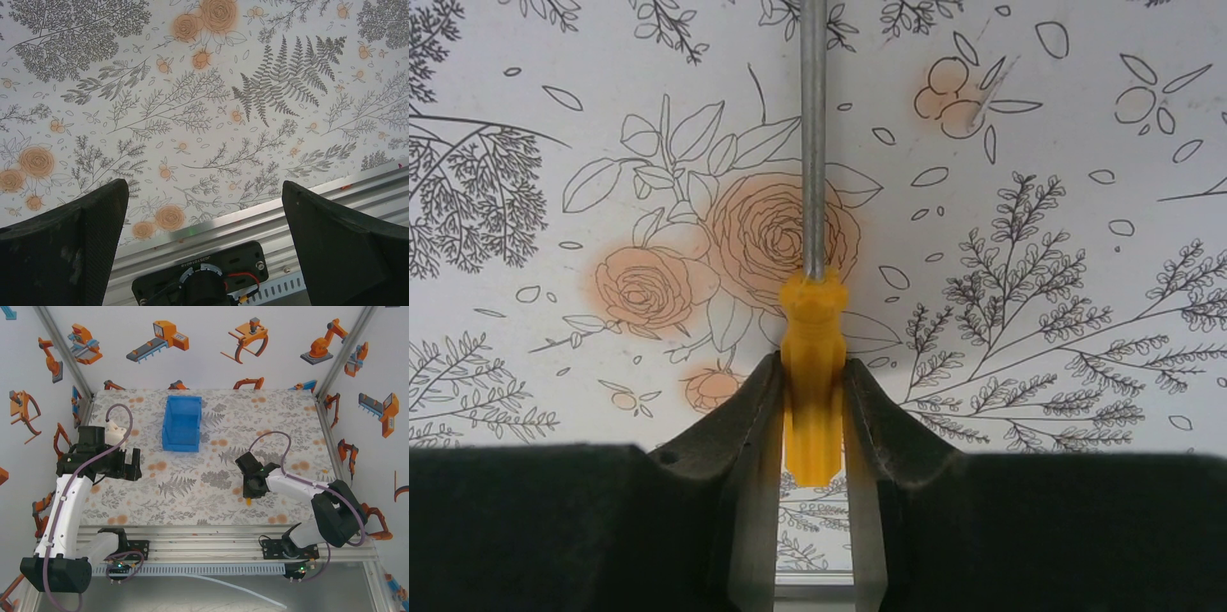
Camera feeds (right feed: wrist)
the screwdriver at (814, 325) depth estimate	12.8 cm.
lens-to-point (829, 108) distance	11.1 cm.
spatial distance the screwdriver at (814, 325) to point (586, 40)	8.1 cm.
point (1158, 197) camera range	11.8 cm.
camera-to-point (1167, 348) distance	14.1 cm.
